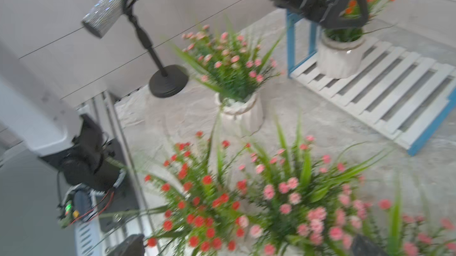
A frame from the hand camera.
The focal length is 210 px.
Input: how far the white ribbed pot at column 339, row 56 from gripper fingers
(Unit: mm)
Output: around 431mm
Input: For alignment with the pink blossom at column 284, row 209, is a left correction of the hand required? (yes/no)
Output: no
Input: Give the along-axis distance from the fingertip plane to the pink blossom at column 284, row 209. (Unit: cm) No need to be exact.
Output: around 9cm
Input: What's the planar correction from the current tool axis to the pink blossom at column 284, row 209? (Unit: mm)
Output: right 36mm / down 81mm
